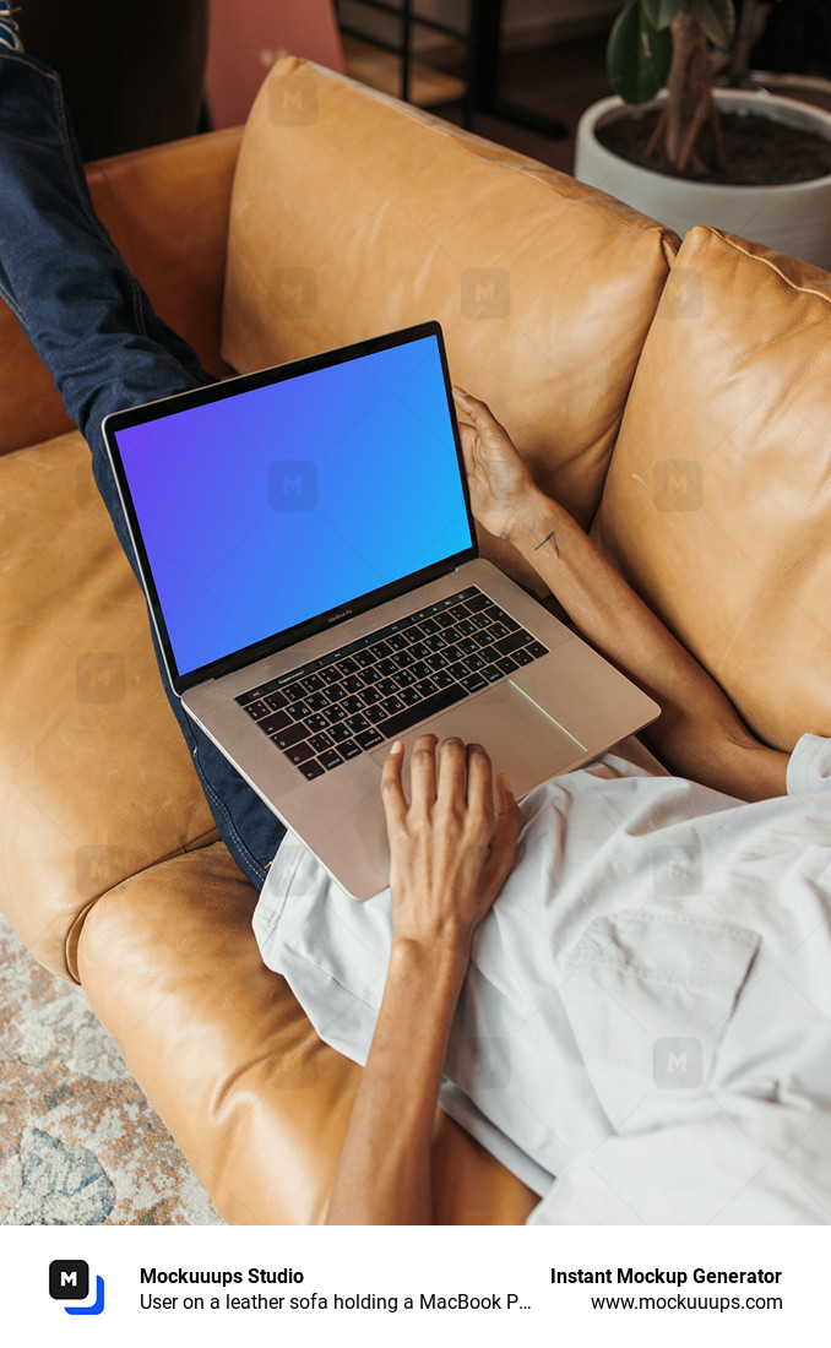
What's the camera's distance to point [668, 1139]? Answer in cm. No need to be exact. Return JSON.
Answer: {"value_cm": 82}
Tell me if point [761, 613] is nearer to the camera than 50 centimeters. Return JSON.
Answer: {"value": false}
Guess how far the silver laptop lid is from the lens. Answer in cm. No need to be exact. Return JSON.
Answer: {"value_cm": 108}
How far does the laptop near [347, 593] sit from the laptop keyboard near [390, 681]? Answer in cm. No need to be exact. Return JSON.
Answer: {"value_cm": 9}
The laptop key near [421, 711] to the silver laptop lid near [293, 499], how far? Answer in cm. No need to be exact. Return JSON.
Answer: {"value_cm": 21}
